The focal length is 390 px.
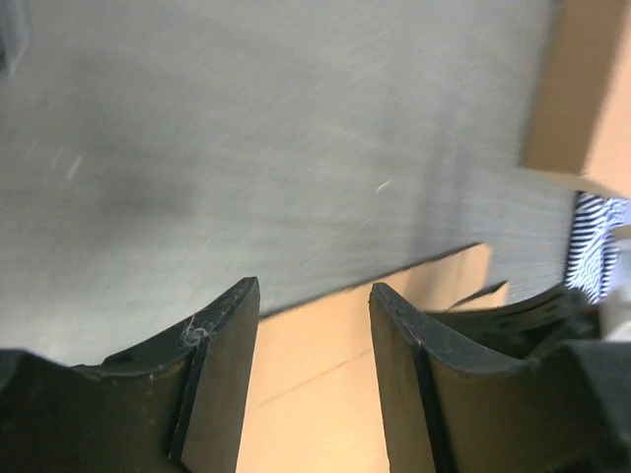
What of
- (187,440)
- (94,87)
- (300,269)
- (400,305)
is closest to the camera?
(187,440)

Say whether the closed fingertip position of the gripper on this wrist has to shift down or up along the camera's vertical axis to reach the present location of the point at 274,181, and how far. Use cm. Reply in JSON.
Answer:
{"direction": "up", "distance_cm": 4.7}

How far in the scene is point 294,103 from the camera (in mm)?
205

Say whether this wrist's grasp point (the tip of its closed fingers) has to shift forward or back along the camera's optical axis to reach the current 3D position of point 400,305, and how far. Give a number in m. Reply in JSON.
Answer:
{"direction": "back", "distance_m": 0.038}

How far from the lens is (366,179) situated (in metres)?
0.255

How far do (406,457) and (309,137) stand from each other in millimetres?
169

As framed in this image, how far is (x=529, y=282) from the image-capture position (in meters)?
0.513

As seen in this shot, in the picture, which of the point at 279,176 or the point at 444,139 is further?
the point at 444,139

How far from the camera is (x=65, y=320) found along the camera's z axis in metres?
0.156

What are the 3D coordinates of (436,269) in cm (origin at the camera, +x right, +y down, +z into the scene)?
(10.6, 2.8, 34.1)

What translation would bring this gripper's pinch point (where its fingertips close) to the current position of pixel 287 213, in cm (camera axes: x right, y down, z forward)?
(-1.4, -3.1, 6.9)

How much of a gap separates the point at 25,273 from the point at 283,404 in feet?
0.558

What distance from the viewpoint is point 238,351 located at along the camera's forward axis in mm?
112

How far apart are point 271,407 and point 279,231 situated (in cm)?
11.6

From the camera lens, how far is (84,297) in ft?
0.521

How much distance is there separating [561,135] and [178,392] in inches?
16.92

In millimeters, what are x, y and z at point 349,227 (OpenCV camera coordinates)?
(22, -7, 255)

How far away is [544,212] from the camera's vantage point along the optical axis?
1.603 ft

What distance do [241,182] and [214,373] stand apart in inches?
4.86

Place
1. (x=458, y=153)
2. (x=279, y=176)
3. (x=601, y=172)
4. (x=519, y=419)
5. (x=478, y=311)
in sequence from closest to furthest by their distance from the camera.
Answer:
(x=519, y=419), (x=279, y=176), (x=478, y=311), (x=458, y=153), (x=601, y=172)

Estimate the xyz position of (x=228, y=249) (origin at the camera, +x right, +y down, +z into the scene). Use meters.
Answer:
(-0.045, 0.006, 0.199)

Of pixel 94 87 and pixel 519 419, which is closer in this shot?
pixel 519 419

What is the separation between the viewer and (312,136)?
0.712 ft

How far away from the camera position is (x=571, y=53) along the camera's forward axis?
37.3 centimetres

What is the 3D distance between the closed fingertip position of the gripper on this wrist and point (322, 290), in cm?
10.4

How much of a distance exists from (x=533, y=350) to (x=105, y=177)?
26.2 cm

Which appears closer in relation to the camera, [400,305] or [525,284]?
[400,305]
